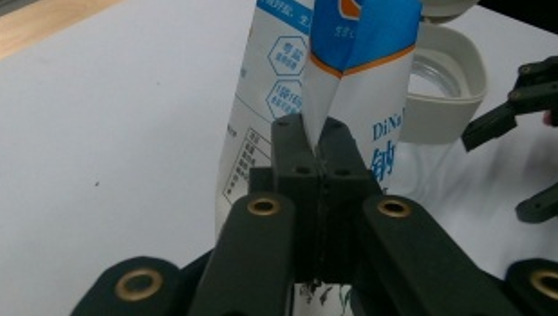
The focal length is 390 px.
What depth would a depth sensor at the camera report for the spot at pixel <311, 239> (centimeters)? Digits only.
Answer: 8.8
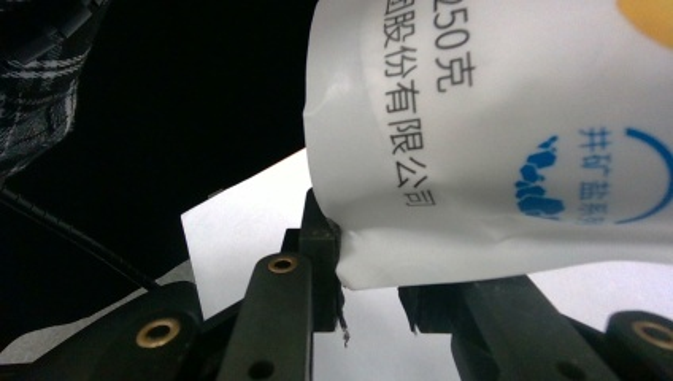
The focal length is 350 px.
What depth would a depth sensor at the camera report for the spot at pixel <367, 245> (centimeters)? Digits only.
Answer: 7.6
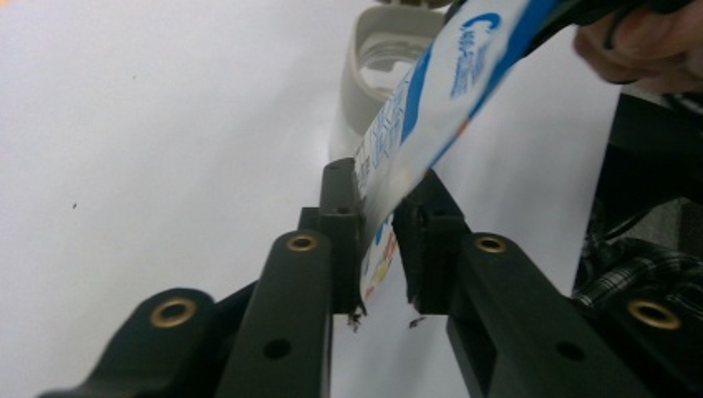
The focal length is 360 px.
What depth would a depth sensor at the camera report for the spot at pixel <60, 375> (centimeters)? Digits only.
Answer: 19.4
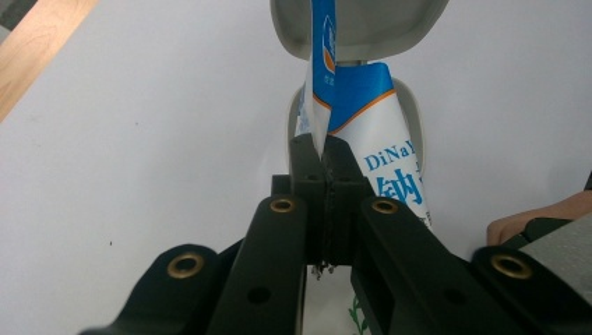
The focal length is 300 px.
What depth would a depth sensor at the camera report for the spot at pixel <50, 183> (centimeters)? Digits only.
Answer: 28.7
